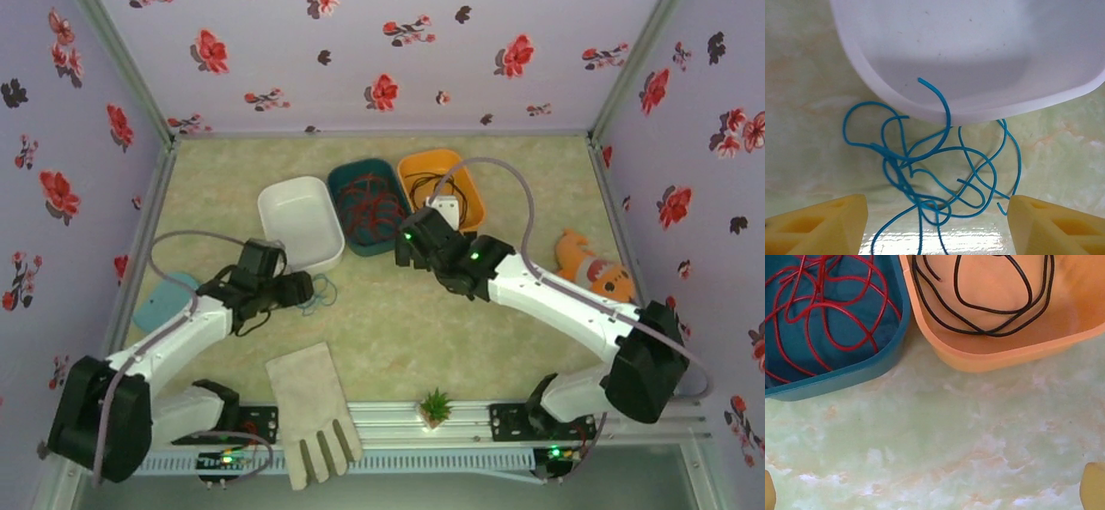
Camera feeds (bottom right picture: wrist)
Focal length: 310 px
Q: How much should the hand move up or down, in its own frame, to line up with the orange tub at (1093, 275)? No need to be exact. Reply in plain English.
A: Aligning the fingers with the orange tub at (1093, 275), as seen in the wrist camera, takes a vertical move of 3 centimeters up.
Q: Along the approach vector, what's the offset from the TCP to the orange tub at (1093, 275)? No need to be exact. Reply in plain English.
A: Along the gripper's pointing direction, the orange tub at (1093, 275) lies ahead of the fingertips by 20 centimeters.
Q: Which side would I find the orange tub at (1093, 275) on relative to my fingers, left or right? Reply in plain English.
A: Relative to my fingers, the orange tub at (1093, 275) is on my right.
